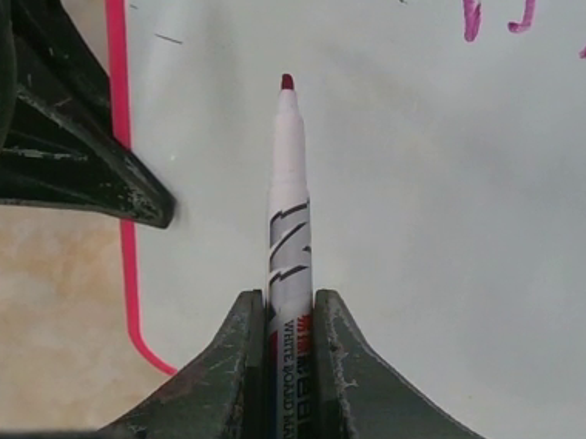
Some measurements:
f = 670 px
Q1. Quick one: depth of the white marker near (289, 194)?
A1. 14.9 cm

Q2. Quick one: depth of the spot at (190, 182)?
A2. 24.0 cm

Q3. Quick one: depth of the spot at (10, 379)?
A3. 35.5 cm

